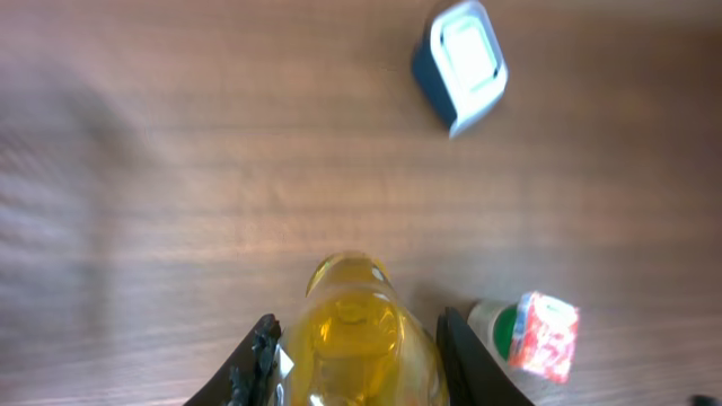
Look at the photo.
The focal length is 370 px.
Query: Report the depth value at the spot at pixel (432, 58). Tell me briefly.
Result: It's roughly 421 millimeters from the lens.
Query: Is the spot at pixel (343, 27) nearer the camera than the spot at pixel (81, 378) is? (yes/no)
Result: no
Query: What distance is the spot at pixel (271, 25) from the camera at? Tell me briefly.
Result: Depth: 465 millimeters.
